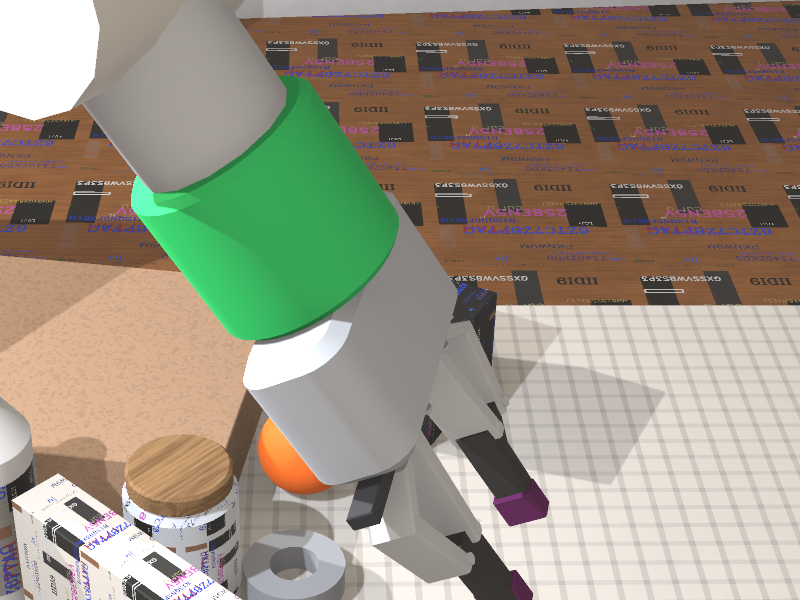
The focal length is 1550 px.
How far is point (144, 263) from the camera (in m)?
2.565
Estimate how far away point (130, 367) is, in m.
1.113
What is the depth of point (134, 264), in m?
2.561
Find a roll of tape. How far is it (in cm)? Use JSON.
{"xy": [294, 556], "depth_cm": 101.5}
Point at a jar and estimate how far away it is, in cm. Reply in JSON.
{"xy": [187, 502], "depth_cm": 92.6}
